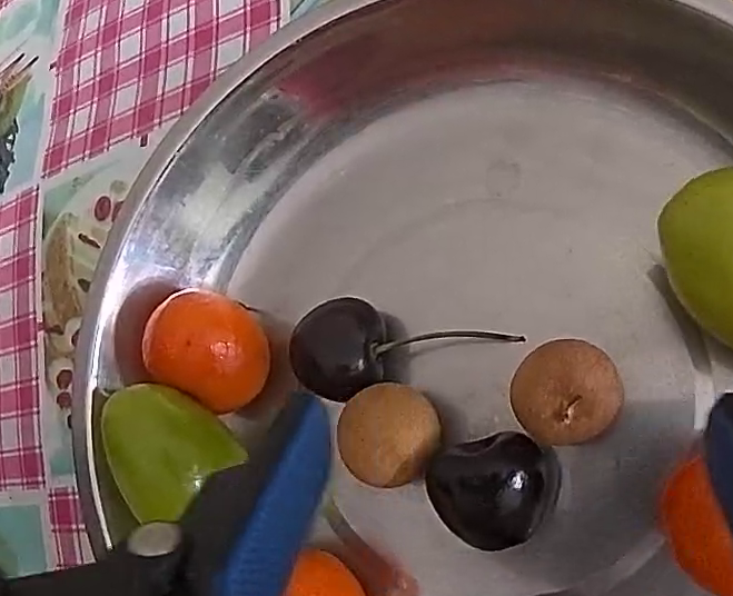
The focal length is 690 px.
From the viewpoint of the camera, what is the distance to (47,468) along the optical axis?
0.793 ft

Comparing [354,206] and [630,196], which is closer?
[630,196]

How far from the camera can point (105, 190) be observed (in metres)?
0.256

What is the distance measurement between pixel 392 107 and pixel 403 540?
0.420 ft

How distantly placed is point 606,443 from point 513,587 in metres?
0.047

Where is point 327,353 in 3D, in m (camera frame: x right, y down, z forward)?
(-0.011, 0.015, 0.181)

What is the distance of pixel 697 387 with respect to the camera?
0.158 meters

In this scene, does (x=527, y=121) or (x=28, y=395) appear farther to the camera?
(x=28, y=395)

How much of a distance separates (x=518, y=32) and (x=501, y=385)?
0.327 feet

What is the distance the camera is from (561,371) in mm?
152

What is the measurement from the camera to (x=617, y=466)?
0.535 ft

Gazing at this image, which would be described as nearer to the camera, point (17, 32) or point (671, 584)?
point (671, 584)

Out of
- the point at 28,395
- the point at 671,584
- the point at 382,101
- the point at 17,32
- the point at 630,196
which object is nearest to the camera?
the point at 671,584

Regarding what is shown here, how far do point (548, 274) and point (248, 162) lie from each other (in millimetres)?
98

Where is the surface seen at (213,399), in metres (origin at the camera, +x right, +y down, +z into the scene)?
(-0.043, 0.028, 0.186)

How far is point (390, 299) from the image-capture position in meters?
0.198

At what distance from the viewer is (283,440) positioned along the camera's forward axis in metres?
0.105

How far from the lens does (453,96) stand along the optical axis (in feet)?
0.651

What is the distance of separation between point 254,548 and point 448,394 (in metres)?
0.107

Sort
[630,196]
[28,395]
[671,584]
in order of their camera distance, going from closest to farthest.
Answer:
[671,584], [630,196], [28,395]

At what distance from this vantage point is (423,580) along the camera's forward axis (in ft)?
0.582

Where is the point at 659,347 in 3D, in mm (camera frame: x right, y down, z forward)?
(75, 14, 165)
